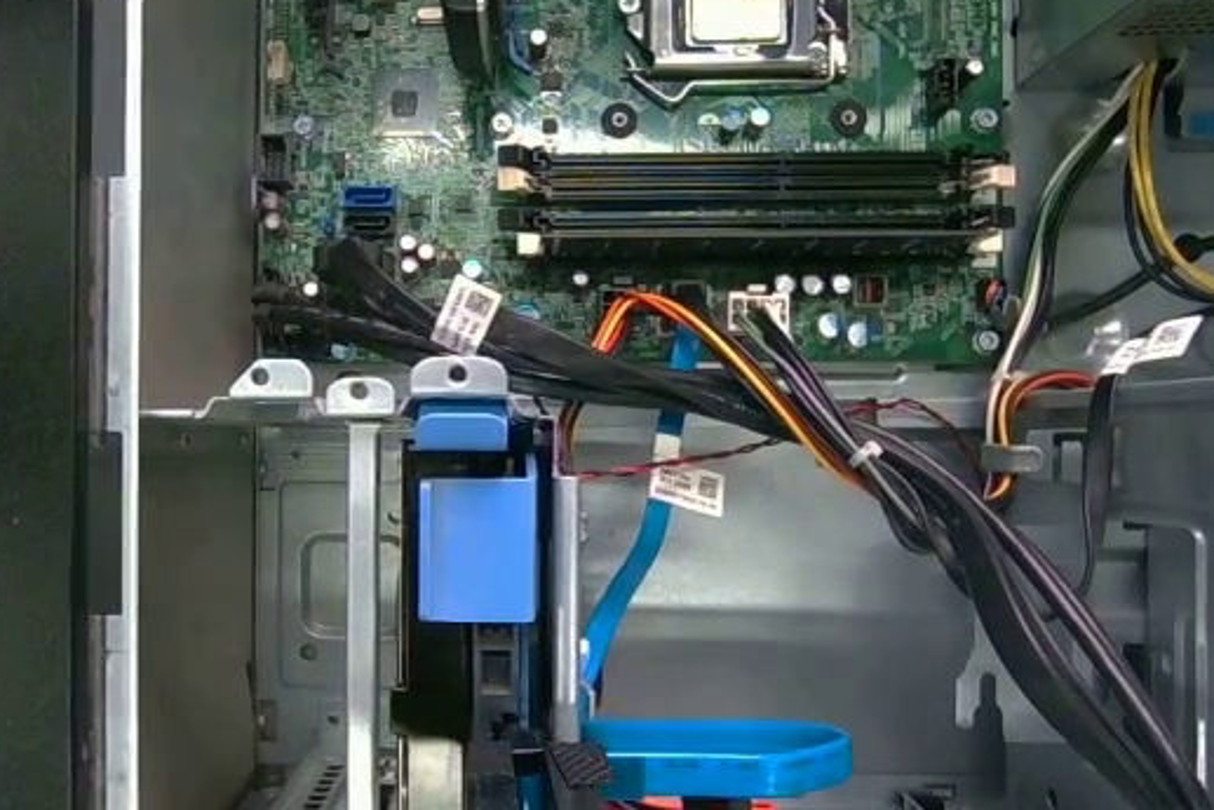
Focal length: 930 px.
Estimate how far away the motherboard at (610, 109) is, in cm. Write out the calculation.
Real size ~ 24.8 cm
Edge pixels: (261, 109), (1003, 109)
Apparent size = 1003 - 261 = 742 px
Depth = focal length * real size / apparent size = 930 * 24.8 / 742 = 31.1 cm
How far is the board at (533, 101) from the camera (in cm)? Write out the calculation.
Real size ~ 24.7 cm
Edge pixels: (261, 96), (1001, 110)
Apparent size = sqrt((1001 - 261)**2 + (110 - 96)**2) = 740 px
Depth = focal length * real size / apparent size = 930 * 24.7 / 740 = 31.0 cm
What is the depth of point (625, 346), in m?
0.303
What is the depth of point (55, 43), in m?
0.158
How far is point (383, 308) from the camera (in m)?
0.256
